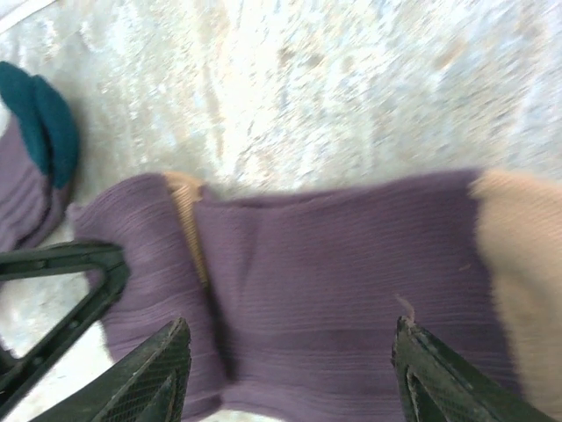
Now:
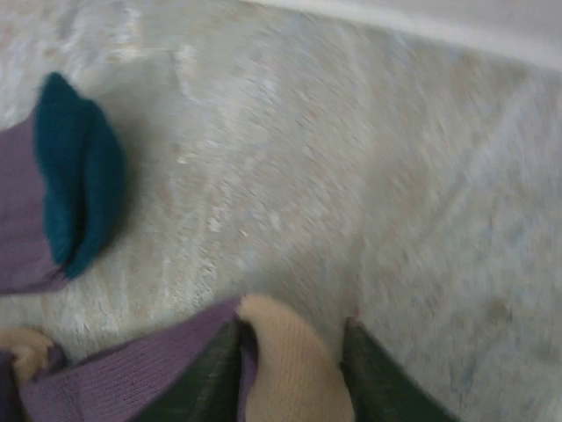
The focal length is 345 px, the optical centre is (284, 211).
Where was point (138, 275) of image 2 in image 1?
[104, 176]
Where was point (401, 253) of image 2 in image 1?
[228, 59]
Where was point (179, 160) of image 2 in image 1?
[103, 91]
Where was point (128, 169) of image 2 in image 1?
[78, 117]
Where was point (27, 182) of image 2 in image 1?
[22, 158]
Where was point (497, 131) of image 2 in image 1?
out of view
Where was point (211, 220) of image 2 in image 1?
[130, 113]
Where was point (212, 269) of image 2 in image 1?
[141, 141]
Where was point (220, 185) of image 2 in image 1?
[128, 89]
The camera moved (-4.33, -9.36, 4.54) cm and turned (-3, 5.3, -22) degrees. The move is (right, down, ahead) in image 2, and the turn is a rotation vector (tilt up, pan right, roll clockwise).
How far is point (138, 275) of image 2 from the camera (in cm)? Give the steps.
Same point in image 1: (104, 176)
Lens distortion: small
Corrected for the turn = (104, 176) rotated by (3, -5.3, 22) degrees = (92, 80)
Parallax in y = 80 - 275 = -195 px
Pixels from centre = 80 - 211 = -131 px
Depth = (focal length * move down - pixels from centre * move ahead) / parallax = (345 * (-9.36) - (-131) * 4.54) / (-195) = (-3229.2 - (-594.74)) / (-195) = -2634.46 / (-195) = 13.5 cm
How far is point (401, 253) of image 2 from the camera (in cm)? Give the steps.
Same point in image 1: (228, 59)
Lens distortion: small
Corrected for the turn = (228, 59) rotated by (3, -5.3, 22) degrees = (261, 19)
Parallax in y = 19 - 253 = -234 px
Pixels from centre = 19 - 211 = -192 px
Depth = (focal length * move down - pixels from centre * move ahead) / parallax = (345 * (-9.36) - (-192) * 4.54) / (-234) = (-3229.2 - (-871.68)) / (-234) = -2357.52 / (-234) = 10.1 cm
